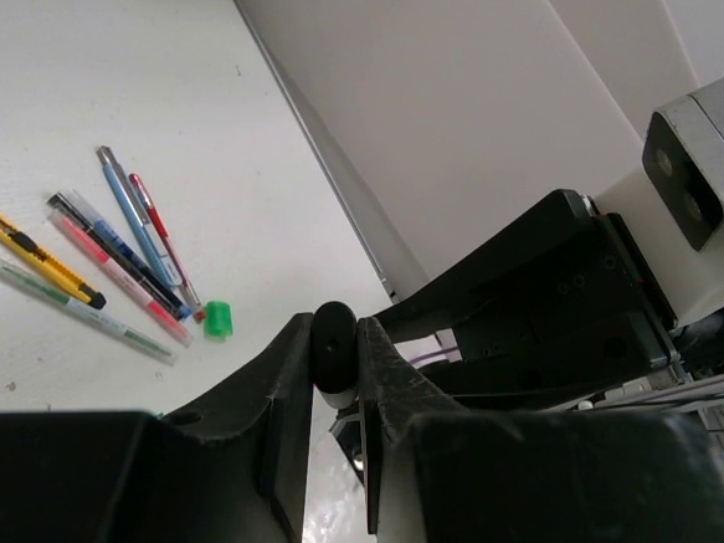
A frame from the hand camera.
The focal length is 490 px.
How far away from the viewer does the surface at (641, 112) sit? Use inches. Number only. 29.9
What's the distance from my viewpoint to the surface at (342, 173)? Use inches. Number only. 34.6
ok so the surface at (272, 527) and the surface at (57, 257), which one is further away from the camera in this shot surface at (57, 257)
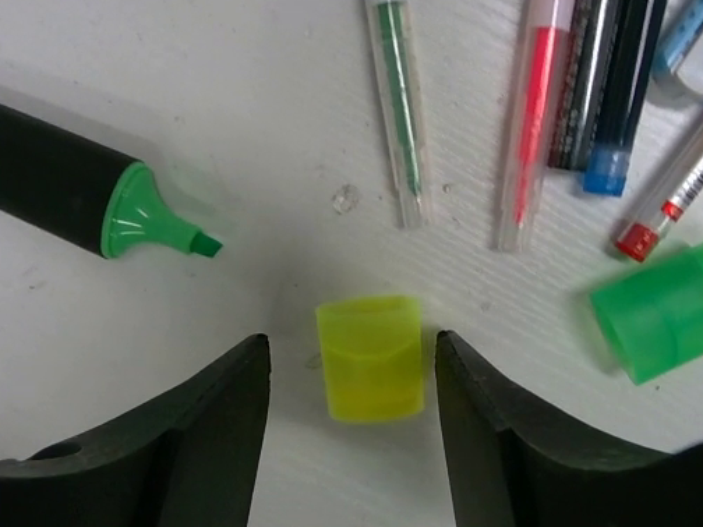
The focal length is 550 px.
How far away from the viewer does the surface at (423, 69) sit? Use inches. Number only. 5.4
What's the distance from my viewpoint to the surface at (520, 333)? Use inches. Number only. 5.8
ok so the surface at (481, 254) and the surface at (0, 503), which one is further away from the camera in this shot surface at (481, 254)
